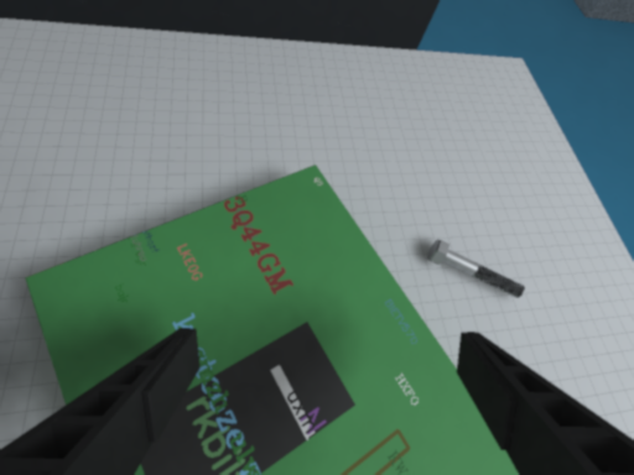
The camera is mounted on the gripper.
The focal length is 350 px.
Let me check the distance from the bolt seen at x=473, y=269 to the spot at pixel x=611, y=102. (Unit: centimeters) 180.5 centimeters
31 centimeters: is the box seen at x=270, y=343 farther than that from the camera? nope
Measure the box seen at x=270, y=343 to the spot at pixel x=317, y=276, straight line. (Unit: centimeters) 4.3 centimeters
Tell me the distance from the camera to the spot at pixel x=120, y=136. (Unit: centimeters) 24.2 centimeters
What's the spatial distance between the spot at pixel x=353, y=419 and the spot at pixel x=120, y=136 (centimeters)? 23.3 centimeters
